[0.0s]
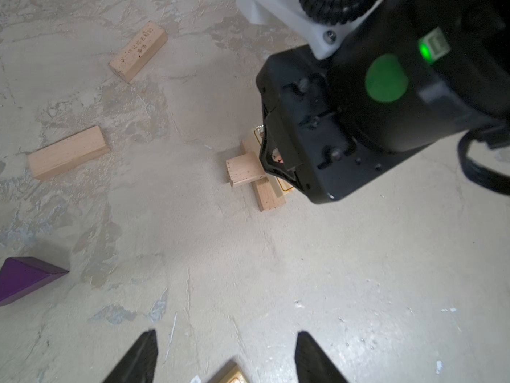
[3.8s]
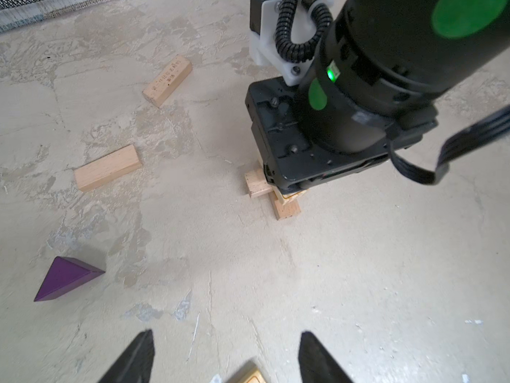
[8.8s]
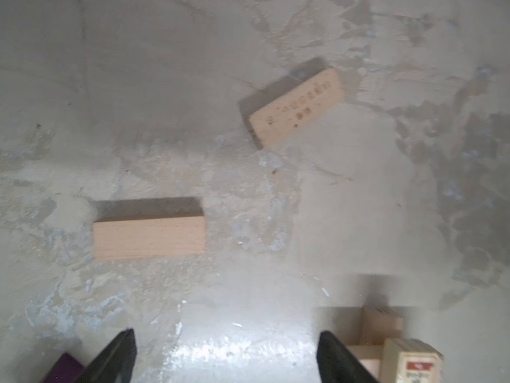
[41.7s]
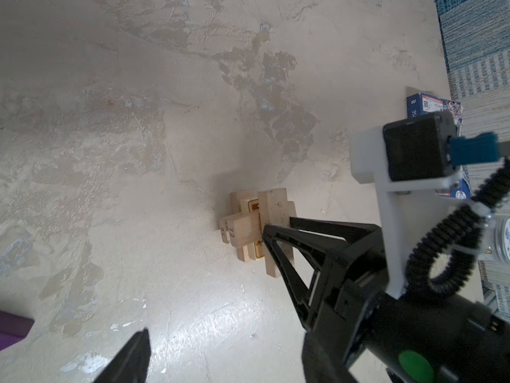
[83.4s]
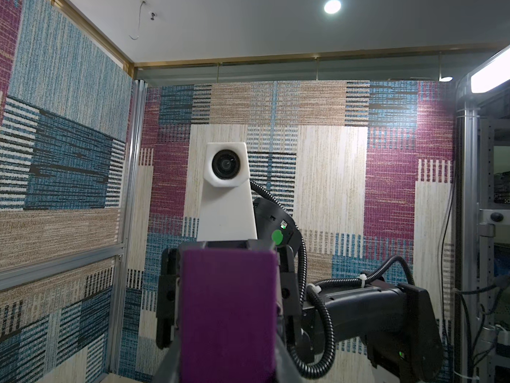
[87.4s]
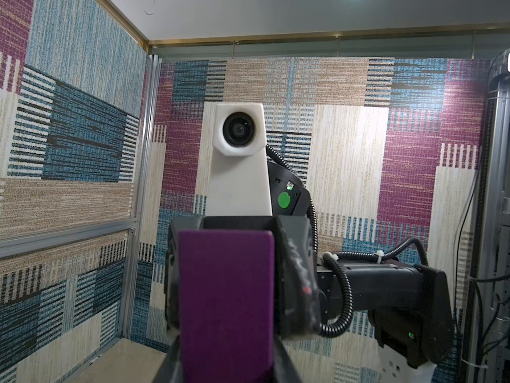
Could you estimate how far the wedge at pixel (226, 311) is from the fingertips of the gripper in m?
0.025
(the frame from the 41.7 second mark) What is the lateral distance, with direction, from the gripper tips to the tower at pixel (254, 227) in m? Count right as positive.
+0.029
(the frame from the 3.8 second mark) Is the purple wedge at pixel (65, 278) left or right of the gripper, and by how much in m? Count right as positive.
-0.153
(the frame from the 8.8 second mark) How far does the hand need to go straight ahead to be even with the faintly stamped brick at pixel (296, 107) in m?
0.121
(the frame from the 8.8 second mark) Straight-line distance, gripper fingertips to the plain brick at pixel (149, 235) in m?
0.093
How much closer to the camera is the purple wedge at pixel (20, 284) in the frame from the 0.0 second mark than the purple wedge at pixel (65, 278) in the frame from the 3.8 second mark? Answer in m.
0.032
